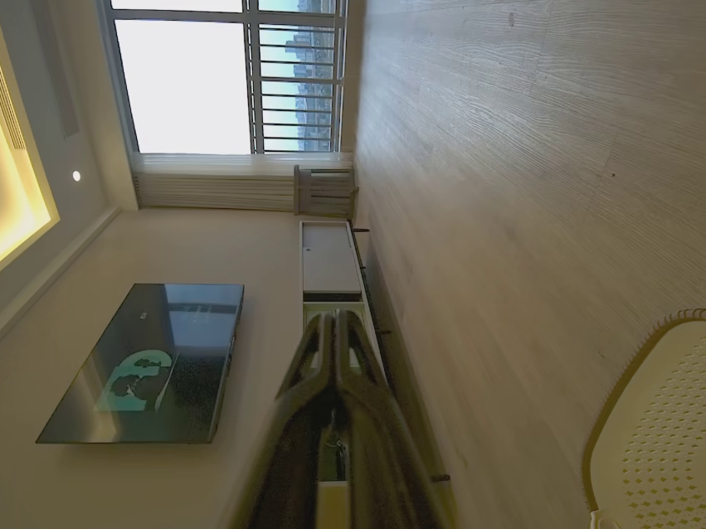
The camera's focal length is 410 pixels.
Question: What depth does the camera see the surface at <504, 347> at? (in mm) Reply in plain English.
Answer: From the lens, the surface at <504, 347> is about 1039 mm away.

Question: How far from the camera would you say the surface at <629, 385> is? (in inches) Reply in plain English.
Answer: In this image, the depth of the surface at <629, 385> is roughly 16.5 in.

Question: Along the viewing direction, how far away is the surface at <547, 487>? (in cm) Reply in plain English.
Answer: In this image, the depth of the surface at <547, 487> is roughly 87.0 cm.

